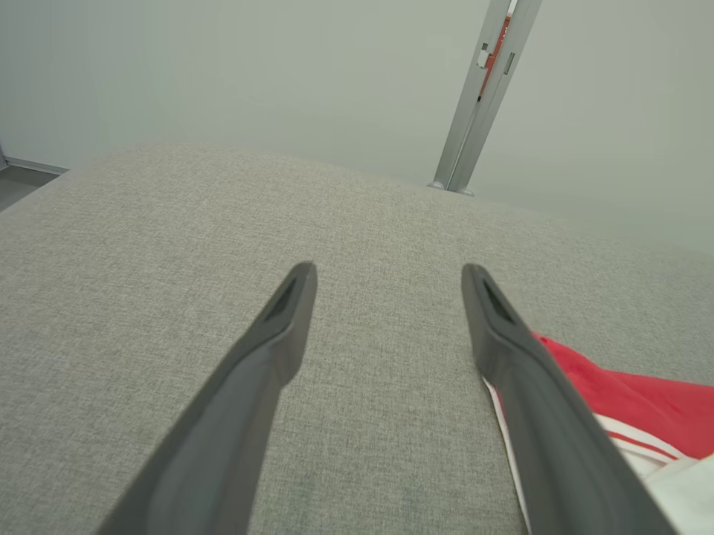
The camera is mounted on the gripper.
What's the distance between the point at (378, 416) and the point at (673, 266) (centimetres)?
40.0

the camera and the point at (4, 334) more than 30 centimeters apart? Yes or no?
No

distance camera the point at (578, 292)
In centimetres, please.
30.2

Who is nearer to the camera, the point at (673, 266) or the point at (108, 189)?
point at (108, 189)

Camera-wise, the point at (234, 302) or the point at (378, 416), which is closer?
point at (378, 416)

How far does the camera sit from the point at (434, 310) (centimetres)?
25.8

